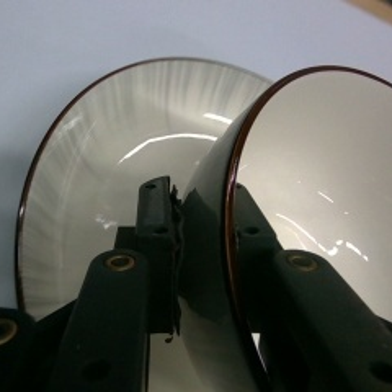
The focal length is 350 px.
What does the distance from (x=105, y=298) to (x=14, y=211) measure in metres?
0.08

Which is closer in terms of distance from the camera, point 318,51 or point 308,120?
point 308,120

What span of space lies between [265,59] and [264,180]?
0.10 m

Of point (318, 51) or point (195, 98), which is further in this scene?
point (318, 51)

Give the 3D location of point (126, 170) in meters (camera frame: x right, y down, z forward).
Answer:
(-0.029, -0.011, 0.147)

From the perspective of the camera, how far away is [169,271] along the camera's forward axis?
7.9 centimetres

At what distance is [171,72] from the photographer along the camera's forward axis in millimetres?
155

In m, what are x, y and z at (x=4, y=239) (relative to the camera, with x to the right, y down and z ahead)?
(-0.068, 0.015, 0.119)

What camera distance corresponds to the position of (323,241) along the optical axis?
7.39 inches

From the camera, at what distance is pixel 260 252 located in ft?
0.27

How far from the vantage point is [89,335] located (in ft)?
0.17

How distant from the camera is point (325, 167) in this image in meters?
0.18

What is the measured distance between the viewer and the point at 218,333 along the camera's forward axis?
0.258ft

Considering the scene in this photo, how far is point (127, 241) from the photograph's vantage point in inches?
3.41

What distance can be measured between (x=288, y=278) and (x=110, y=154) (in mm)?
94

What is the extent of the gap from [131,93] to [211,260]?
8.9cm

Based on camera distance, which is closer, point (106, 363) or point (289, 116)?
point (106, 363)
